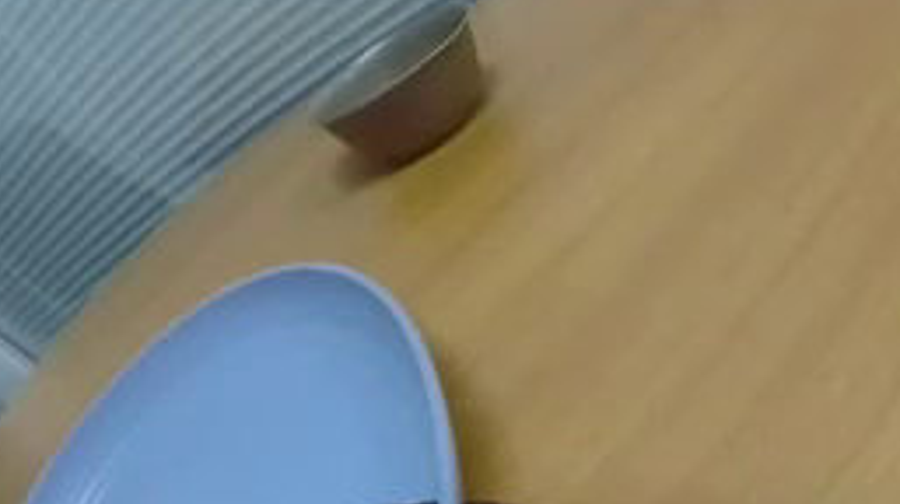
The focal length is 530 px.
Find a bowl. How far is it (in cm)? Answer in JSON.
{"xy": [411, 92], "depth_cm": 25.7}
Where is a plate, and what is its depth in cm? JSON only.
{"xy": [285, 407], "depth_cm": 17.5}
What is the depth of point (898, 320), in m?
0.099
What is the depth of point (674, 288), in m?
0.142
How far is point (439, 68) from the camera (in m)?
0.257
